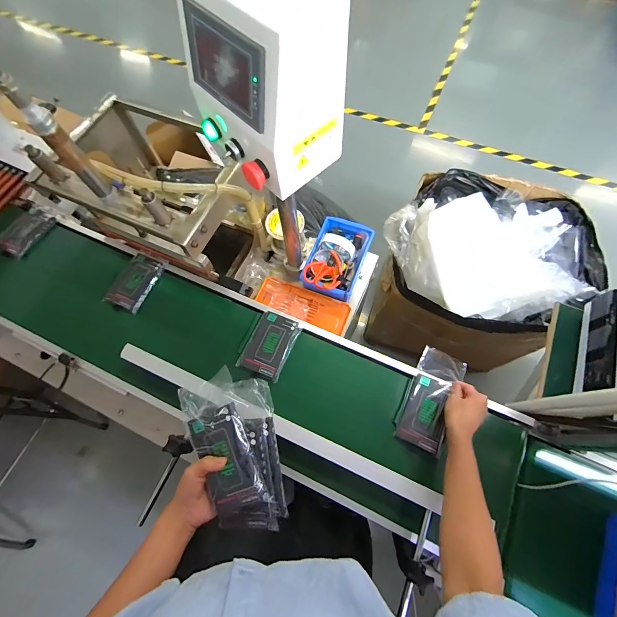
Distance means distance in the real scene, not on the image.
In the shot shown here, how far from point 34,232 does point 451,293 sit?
3.664ft

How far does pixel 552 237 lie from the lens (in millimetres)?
1005

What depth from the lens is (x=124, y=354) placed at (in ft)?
2.17

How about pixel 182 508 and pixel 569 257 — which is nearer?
pixel 182 508

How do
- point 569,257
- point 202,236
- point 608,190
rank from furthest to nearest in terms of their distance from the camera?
1. point 608,190
2. point 569,257
3. point 202,236

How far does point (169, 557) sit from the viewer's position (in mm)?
423

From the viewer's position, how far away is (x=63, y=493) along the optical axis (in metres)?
1.26

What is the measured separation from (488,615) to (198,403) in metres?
0.41

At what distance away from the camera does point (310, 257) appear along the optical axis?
2.663 ft

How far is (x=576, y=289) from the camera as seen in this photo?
927mm

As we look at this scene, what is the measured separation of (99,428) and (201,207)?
1.20 metres

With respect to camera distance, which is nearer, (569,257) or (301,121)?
(301,121)

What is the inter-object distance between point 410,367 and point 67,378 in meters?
0.78

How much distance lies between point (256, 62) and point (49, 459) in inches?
61.78

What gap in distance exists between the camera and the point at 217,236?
3.440 ft

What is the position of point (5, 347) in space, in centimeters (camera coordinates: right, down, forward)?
(-72.0, 9.2, 77.0)

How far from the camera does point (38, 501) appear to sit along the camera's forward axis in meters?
1.22

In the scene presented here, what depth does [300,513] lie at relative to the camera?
561mm

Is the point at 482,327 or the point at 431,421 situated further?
the point at 482,327

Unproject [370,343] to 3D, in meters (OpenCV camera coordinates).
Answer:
(0.292, 0.165, 1.532)

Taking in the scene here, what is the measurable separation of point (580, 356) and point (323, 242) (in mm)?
642

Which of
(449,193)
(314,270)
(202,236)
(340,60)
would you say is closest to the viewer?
(340,60)

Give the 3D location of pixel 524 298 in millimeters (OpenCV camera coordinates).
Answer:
(631, -28, 950)
